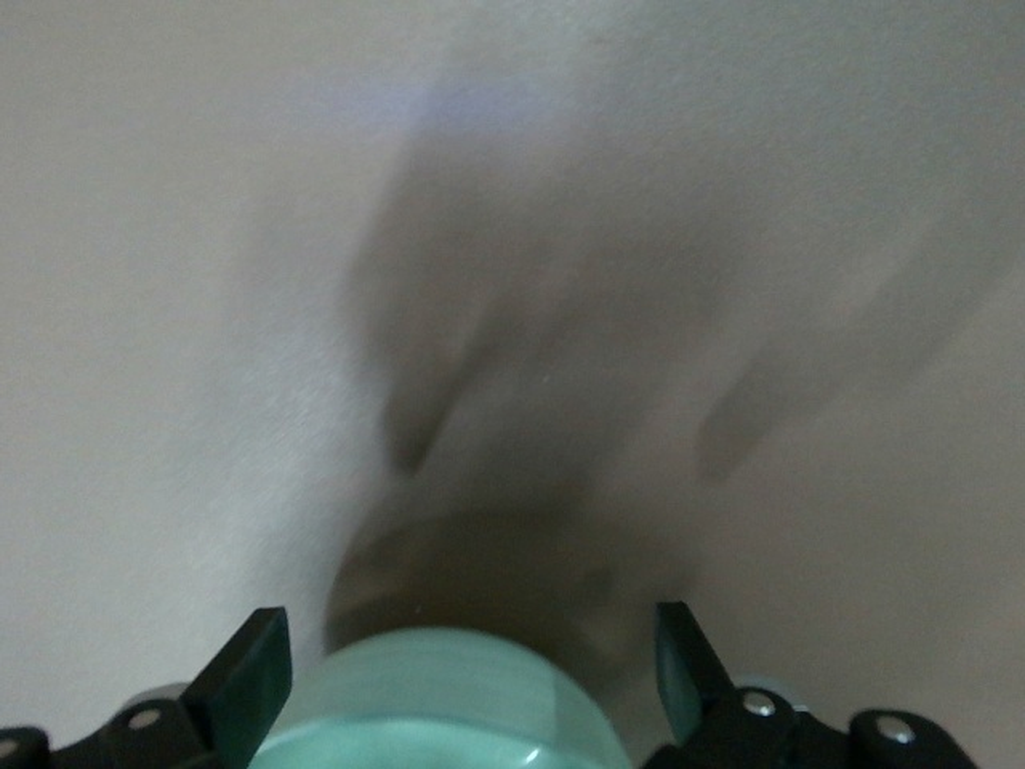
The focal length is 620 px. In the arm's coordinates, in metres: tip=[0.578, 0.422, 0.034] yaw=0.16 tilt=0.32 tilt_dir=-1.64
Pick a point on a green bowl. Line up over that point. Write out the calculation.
Green bowl: at (439, 697)
Where the gripper would land: (490, 522)
Offset right in the picture ≈ -0.009 m
Offset up in the picture ≈ -0.018 m
Picture right, in the arm's axes = (cos(yaw), sin(yaw)) = (cos(0.16), sin(0.16)) = (0.987, 0.159)
Picture up, in the arm's axes = (-sin(yaw), cos(yaw)) = (-0.159, 0.987)
Move = offset right × picture right + offset up × picture up = -0.009 × (0.987, 0.159) + (-0.018) × (-0.159, 0.987) = (-0.006, -0.019) m
Goal = tip + move = (0.578, 0.422) + (-0.006, -0.019) = (0.572, 0.403) m
Distance to move = √((-0.006)² + (-0.019)²) = 0.01992 m
Lined up already (within 0.02 m)? 0.01992 < 0.02, so yes
